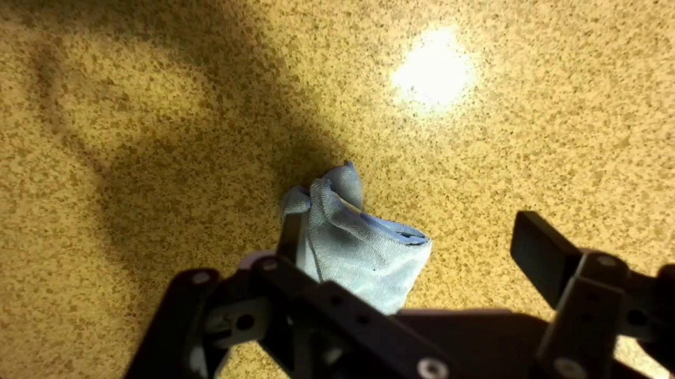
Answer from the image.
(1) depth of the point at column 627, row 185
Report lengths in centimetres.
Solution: 42.8
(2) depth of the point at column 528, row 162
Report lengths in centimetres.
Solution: 42.2
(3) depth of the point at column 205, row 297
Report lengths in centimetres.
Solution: 9.9
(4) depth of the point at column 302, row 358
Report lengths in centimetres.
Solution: 9.9
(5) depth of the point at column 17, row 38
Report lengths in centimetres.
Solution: 40.2
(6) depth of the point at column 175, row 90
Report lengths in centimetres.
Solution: 41.0
